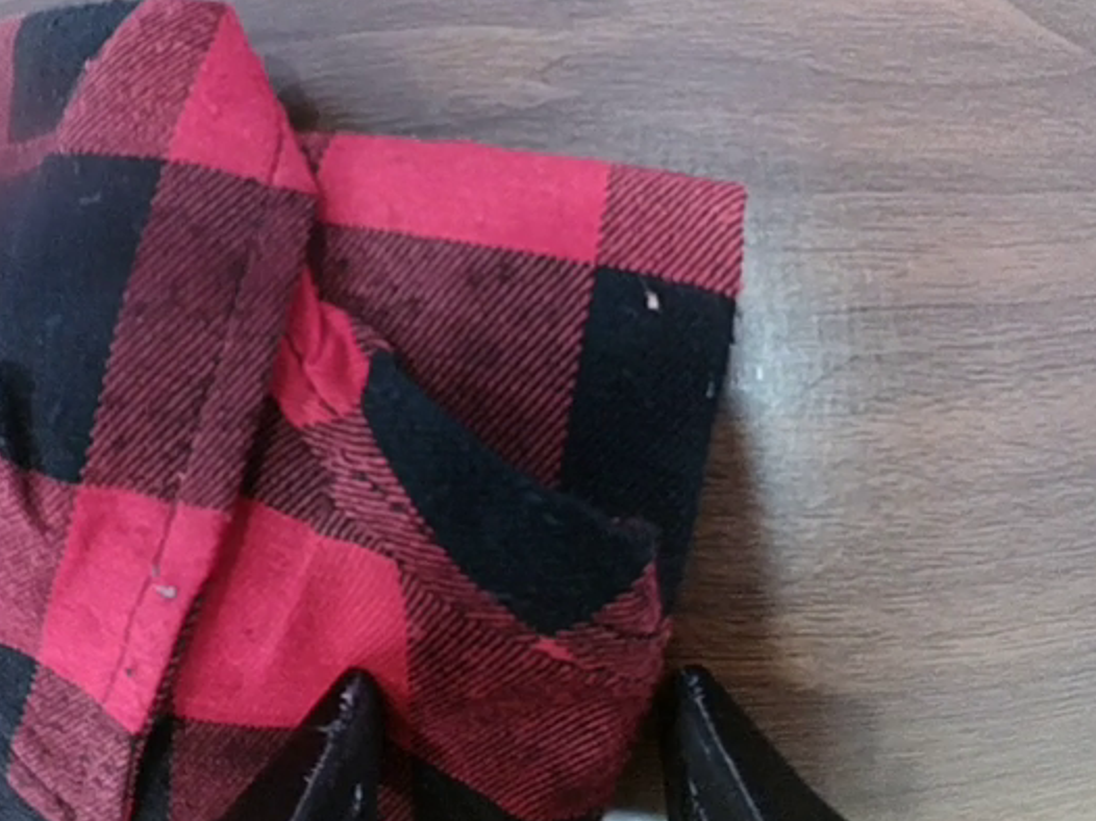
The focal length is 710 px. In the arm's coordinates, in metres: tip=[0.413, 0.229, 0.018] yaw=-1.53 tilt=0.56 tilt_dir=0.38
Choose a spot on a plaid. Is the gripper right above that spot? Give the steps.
Plaid: at (274, 409)
Where the gripper would land: (524, 705)
Offset right in the picture ≈ -0.025 m
Offset up in the picture ≈ 0.044 m
Picture right, in the arm's axes = (cos(yaw), sin(yaw)) = (cos(-1.53), sin(-1.53)) = (0.041, -0.999)
Picture up, in the arm's axes = (-sin(yaw), cos(yaw)) = (0.999, 0.041)
Move = offset right × picture right + offset up × picture up = -0.025 × (0.041, -0.999) + 0.044 × (0.999, 0.041) = (0.043, 0.027) m
Target = tip + move = (0.413, 0.229) + (0.043, 0.027) = (0.456, 0.256) m
Distance to move = √(0.043² + 0.027²) = 0.051 m
Lined up (within 0.02 m)? 0.051 ≥ 0.02, so no
